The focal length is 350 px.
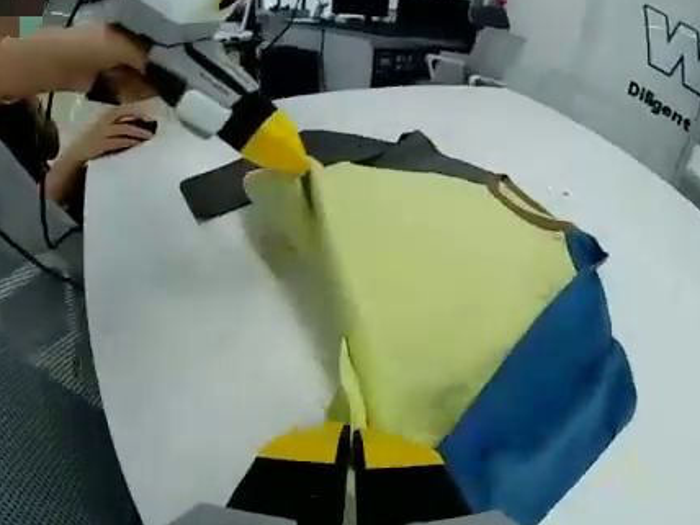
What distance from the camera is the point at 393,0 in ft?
10.386

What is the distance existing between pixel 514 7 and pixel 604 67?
30.75 inches

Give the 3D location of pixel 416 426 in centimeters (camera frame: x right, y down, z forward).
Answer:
(4.0, 9.9, 18.9)

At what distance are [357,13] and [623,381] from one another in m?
3.089

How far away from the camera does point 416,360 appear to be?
223 millimetres

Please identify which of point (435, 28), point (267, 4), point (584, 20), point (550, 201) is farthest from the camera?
point (267, 4)

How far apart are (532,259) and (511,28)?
2.561m

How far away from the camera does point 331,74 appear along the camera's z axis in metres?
2.214

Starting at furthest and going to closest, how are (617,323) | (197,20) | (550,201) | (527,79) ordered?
1. (527,79)
2. (550,201)
3. (617,323)
4. (197,20)

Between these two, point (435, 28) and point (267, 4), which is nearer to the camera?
point (435, 28)

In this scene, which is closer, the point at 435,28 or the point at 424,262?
the point at 424,262

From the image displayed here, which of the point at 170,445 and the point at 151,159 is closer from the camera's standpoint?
the point at 170,445

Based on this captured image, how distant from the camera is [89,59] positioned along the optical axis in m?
0.149

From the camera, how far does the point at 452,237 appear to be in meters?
0.324

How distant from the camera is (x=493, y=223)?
1.145ft

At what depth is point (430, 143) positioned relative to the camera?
456mm

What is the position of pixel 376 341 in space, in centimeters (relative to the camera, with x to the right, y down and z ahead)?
(1.9, 5.4, 23.2)

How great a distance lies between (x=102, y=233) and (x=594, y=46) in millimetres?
2736

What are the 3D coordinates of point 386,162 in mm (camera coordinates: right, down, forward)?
(46, -125, 417)

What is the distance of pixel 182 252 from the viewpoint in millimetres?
285

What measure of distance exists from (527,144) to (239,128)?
1.867ft

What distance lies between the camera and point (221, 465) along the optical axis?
163 mm

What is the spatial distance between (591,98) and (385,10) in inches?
95.05
